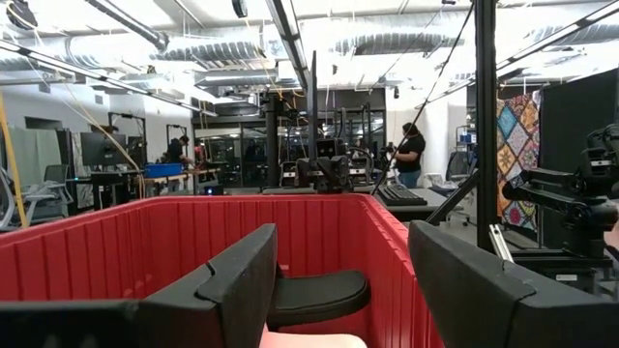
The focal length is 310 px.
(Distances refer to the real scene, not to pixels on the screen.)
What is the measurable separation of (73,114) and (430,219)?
21.145 ft

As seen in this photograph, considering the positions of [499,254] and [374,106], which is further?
[374,106]

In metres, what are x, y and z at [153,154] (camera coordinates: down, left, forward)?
(-0.417, 2.859, 5.615)

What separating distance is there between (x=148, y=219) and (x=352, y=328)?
410 mm

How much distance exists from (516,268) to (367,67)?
5592 mm

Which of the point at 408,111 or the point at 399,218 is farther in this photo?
the point at 408,111

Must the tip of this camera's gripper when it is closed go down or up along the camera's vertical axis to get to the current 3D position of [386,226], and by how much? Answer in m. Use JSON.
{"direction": "down", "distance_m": 0.033}

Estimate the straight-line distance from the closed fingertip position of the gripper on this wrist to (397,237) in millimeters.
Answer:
194

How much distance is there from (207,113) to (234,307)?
21.149ft

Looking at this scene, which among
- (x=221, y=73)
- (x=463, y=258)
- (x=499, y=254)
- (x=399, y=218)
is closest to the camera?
(x=463, y=258)

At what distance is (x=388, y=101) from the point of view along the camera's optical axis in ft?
18.72

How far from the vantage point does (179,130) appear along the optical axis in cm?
603.1

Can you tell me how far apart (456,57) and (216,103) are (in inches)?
169.68

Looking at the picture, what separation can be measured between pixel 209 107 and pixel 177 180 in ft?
5.81

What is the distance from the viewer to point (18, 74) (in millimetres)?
4766

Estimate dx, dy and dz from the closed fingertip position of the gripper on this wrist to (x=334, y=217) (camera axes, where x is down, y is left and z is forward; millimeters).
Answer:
(56, -32, 487)

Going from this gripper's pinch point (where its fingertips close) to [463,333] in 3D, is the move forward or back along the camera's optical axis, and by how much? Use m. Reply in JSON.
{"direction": "back", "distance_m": 0.036}

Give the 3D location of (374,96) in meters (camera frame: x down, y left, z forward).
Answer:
(-1.500, -1.161, 5.782)

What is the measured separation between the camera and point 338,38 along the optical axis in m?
4.27

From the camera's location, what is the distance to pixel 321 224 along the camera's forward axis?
0.60m

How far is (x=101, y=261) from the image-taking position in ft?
1.50

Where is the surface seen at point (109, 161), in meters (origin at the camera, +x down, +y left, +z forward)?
(-0.202, 2.658, 4.082)

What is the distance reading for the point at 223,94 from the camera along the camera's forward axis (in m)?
6.05

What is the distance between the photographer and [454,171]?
190.33 inches

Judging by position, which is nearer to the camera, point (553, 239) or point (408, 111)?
point (553, 239)

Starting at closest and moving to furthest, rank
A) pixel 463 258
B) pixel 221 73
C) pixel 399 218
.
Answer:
pixel 463 258 → pixel 399 218 → pixel 221 73

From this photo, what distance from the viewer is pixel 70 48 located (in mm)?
4275
